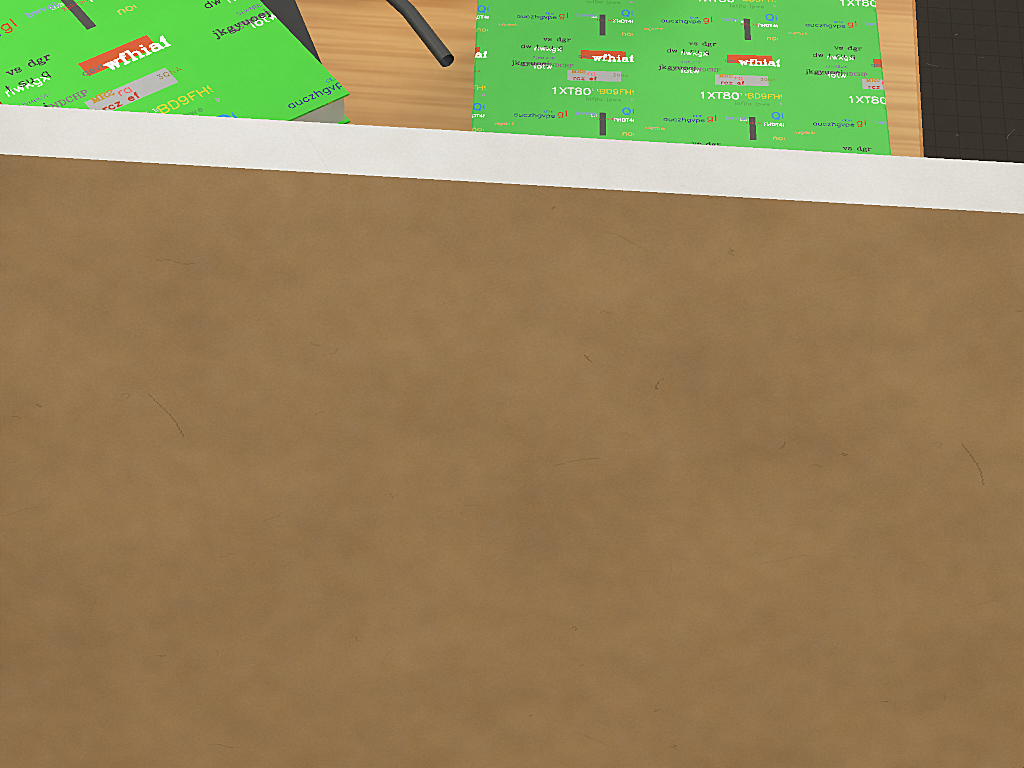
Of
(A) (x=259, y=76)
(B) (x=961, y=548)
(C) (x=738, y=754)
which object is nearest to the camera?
(B) (x=961, y=548)

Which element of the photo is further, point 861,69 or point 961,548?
point 861,69

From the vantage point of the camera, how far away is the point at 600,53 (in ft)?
3.98

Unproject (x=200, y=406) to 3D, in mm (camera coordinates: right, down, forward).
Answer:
(-95, 7, 830)

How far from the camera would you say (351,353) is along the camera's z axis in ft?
2.65

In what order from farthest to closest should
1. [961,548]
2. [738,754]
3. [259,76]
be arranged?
1. [259,76]
2. [738,754]
3. [961,548]

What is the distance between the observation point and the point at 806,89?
1201 millimetres

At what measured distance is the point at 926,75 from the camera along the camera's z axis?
8.839 feet

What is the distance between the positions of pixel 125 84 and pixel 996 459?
0.48 m

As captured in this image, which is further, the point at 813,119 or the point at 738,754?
the point at 813,119

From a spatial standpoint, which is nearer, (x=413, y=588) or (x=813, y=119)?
(x=413, y=588)

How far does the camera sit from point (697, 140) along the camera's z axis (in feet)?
3.86

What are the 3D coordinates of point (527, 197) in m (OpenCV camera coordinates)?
(0.004, -0.052, 0.755)

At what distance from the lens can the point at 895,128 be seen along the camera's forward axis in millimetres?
1265

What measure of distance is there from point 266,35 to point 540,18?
0.13m

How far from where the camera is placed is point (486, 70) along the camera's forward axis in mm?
1205

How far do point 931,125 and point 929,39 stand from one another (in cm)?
12.6

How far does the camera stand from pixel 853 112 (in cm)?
119.2

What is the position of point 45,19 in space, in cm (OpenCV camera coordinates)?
(-20.2, -15.8, 118.4)

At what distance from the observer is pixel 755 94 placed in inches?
47.17

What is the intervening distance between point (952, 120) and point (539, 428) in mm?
1891

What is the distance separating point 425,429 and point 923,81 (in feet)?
6.34
